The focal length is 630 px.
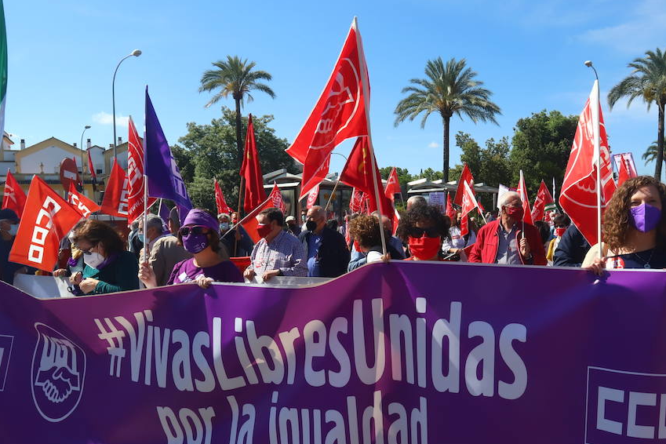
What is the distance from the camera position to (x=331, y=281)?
332cm

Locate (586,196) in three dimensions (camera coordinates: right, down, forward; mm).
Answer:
(1813, -181, 4468)

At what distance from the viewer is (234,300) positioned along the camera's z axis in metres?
3.64

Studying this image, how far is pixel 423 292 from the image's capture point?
3124mm

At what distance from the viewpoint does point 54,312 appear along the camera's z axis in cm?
420

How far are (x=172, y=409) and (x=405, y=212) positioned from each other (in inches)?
103

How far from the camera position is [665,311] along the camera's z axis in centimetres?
264

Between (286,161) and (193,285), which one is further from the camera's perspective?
(286,161)

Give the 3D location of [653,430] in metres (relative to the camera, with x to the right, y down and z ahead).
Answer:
(1.38, 0.90, 2.63)

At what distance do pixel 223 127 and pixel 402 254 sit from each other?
179ft

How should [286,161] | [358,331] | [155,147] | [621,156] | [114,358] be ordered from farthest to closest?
[286,161] > [621,156] > [155,147] > [114,358] > [358,331]

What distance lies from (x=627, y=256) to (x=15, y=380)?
3923mm

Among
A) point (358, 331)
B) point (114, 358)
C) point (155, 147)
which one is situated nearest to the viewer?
point (358, 331)

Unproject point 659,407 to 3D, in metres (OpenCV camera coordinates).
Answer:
(1.40, 0.80, 2.63)

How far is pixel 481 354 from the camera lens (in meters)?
2.99

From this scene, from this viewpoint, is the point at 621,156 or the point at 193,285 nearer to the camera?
the point at 193,285

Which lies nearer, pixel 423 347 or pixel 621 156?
pixel 423 347

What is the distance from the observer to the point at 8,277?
7648 millimetres

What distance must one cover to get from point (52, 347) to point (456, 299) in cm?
272

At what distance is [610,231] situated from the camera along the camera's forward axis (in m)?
3.37

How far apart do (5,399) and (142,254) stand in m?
2.80

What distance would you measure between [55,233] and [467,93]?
3061cm

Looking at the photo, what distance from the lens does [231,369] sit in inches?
141
